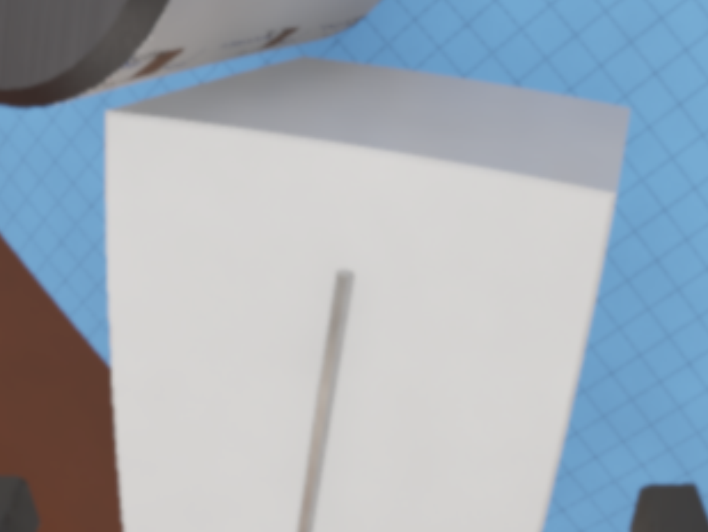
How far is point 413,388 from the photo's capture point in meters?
0.150

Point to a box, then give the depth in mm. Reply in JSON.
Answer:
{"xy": [422, 368], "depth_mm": 148}

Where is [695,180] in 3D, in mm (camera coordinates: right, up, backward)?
(90, 24, -215)

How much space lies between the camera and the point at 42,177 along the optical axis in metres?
0.285

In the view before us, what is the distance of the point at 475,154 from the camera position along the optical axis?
0.467 feet

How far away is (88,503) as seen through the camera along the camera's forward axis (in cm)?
53.4

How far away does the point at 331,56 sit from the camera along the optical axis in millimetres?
238

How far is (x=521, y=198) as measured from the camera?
0.436ft

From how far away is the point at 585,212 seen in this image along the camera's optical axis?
130 millimetres

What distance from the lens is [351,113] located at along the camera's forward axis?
0.166 m
